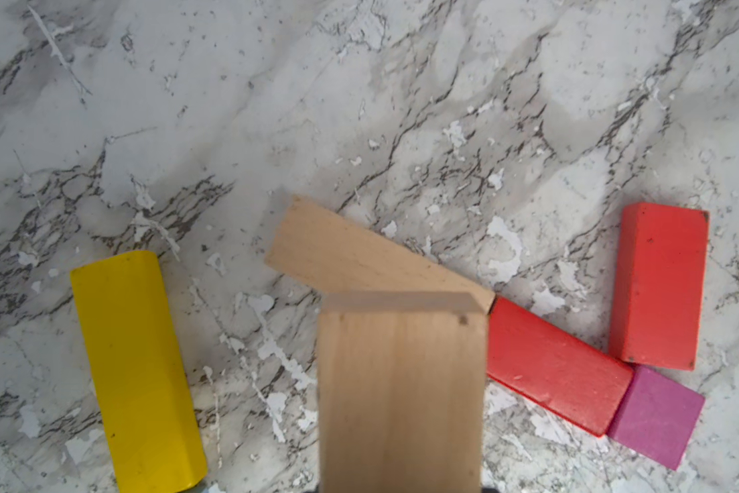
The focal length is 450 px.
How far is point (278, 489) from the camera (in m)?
0.192
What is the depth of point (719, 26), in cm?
19.9
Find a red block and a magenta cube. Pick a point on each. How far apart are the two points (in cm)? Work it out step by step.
Red block: pixel (661, 231), depth ≈ 18.0 cm
Magenta cube: pixel (657, 416), depth ≈ 17.7 cm
Gap across the image ≈ 6.8 cm
Depth gap = 18.0 - 17.7 = 0.3 cm
Total distance = √(gap across the image² + depth gap²) = √(6.8² + 0.3²) = 6.8 cm
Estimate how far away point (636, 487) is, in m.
0.192
